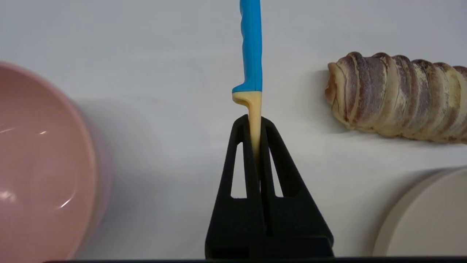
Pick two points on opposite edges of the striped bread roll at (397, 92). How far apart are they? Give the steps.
True size ≈ 7.1 cm
Edge pixels: (393, 136), (402, 55)
Size in the image = √((402 − 393)² + (136 − 55)²) = 81 px
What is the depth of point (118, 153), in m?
0.207
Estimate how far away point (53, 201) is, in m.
0.186
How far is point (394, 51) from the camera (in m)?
0.242
